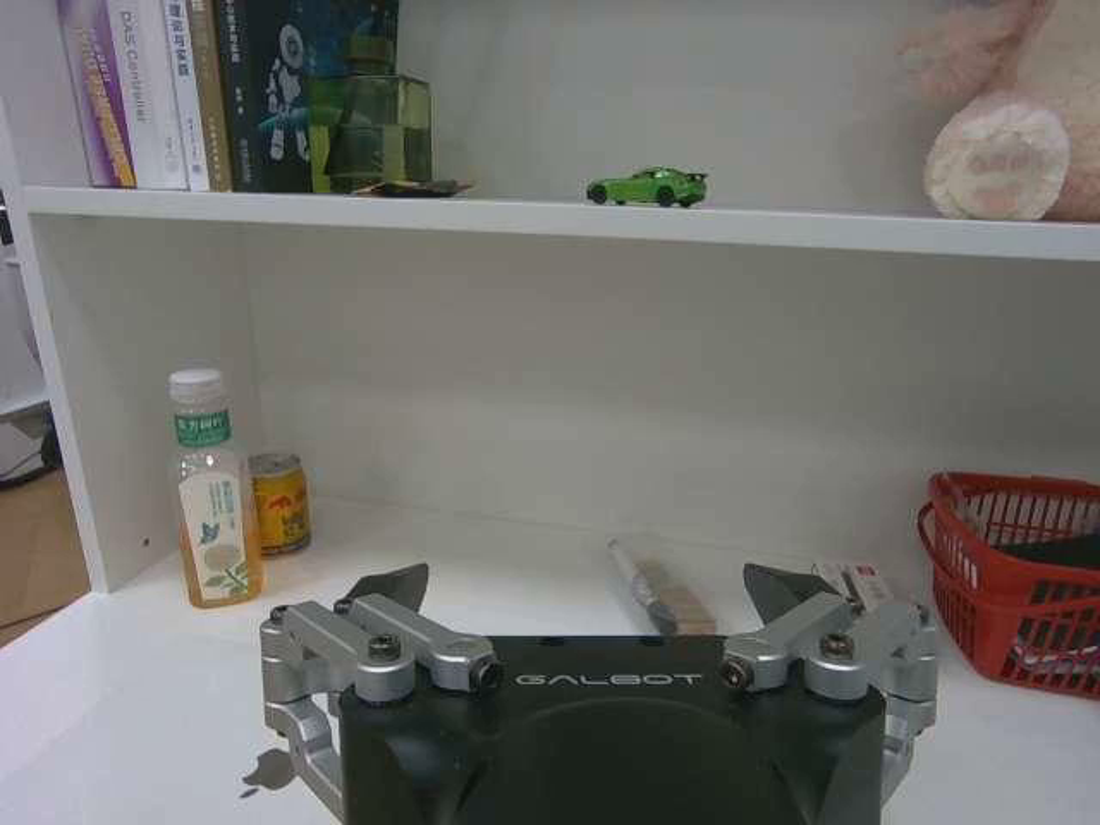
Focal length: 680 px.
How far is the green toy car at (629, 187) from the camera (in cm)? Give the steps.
True size: about 8.2 cm
Edge pixels: (586, 187), (707, 187)
Apparent size = 707 - 586 = 121 px
Distance from the camera = focal length * true size / apparent size = 680 * 8.2 / 121 = 46.1 cm
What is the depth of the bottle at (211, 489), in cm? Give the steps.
True size: about 20.8 cm
Edge pixels: (193, 368), (229, 604)
Apparent size = sqrt((229 - 193)^2 + (604 - 368)^2) = 239 px
Distance from the camera = focal length * true size / apparent size = 680 * 20.8 / 239 = 59.2 cm
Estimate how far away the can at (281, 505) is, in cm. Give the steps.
True size: about 9.7 cm
Edge pixels: (275, 454), (287, 551)
Apparent size = sqrt((287 - 275)^2 + (551 - 454)^2) = 98 px
Distance from the camera = focal length * true size / apparent size = 680 * 9.7 / 98 = 67.3 cm
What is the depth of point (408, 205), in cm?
43.2
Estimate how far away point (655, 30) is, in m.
0.579
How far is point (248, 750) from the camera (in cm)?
42.7
